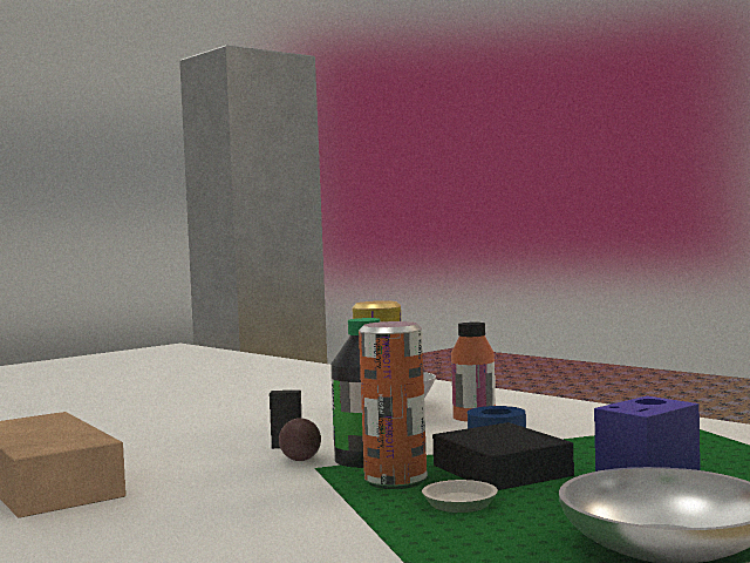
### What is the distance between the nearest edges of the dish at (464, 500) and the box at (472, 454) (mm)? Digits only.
10

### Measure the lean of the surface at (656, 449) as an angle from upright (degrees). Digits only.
0

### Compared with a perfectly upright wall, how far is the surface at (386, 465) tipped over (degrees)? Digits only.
0

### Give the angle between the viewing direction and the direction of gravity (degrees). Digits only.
86

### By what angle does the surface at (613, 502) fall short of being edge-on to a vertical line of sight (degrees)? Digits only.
50

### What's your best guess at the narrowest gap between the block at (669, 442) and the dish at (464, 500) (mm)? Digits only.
90

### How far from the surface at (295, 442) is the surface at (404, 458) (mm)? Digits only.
133

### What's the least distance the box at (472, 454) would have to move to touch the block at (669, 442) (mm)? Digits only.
30

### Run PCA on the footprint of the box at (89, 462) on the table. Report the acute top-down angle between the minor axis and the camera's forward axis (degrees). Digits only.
56

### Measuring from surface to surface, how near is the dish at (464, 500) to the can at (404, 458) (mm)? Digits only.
26

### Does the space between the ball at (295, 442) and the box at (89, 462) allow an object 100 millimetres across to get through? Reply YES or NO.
YES

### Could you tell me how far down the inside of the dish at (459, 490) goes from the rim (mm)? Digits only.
8

